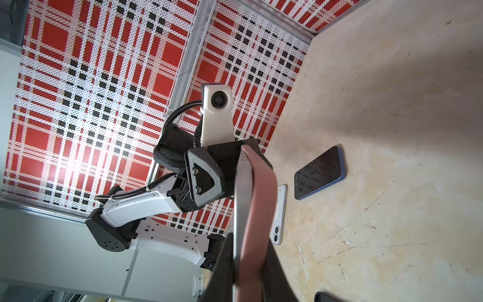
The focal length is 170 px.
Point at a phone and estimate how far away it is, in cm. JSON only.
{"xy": [324, 171], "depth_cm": 35.0}
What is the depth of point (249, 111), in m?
0.752
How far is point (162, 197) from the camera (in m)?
0.338
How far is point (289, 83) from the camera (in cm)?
74.9
